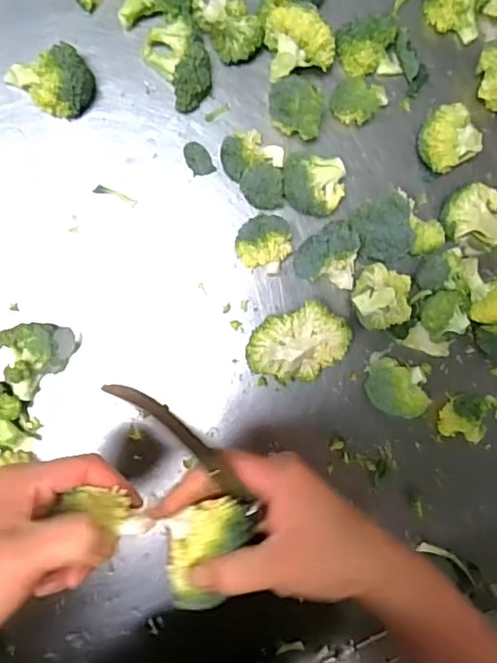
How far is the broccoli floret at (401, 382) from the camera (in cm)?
49.3
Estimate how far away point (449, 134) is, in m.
0.47
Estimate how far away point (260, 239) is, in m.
0.46
